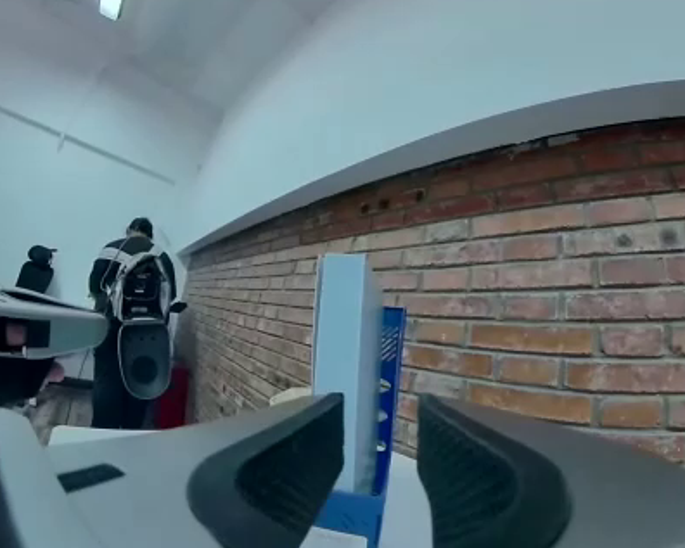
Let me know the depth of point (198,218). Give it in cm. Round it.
199 centimetres
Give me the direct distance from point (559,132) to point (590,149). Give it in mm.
77 millimetres
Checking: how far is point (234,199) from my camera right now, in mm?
1364 millimetres
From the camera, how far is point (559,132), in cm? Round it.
38 centimetres
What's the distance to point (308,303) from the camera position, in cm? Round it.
89 centimetres
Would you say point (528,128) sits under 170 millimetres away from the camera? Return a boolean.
False
